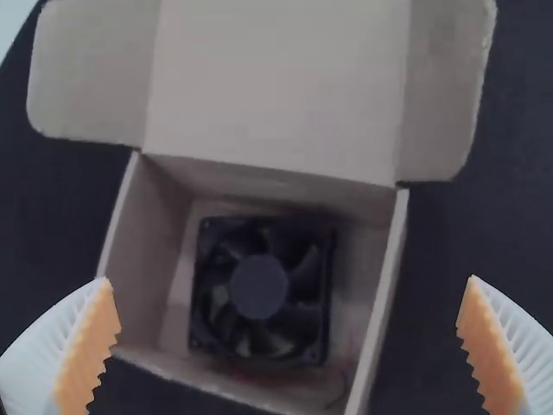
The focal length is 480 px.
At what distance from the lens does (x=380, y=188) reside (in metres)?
0.254

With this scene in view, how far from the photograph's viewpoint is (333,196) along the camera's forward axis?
0.291 metres

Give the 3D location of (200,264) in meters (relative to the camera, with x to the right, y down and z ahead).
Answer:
(-0.057, 0.033, 0.327)

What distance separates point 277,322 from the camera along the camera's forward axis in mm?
301

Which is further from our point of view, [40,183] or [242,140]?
[40,183]

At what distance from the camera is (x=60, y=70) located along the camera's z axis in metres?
0.234

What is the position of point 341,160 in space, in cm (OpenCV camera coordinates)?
(3.2, -3.1, 25.5)

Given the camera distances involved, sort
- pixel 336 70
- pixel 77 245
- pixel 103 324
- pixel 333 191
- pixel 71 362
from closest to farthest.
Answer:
pixel 71 362
pixel 103 324
pixel 336 70
pixel 333 191
pixel 77 245

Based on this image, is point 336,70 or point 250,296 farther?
point 250,296

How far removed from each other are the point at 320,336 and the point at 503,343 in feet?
0.682

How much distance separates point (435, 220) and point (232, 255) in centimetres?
14.8

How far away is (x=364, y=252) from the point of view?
0.336 m

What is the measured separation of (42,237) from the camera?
0.422 metres

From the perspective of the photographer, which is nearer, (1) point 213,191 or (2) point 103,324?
(2) point 103,324

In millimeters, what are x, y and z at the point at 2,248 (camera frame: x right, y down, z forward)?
(-309, 34, 436)

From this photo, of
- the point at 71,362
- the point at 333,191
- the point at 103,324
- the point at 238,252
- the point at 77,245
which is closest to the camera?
the point at 71,362

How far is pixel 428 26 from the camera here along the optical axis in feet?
0.699

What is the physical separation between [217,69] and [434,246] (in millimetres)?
192

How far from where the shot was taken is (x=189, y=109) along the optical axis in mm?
278

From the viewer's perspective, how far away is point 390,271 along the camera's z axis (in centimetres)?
24.2

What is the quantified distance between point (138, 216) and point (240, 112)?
10.2 cm

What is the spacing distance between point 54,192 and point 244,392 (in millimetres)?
297

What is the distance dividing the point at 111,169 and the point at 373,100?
27.3 centimetres
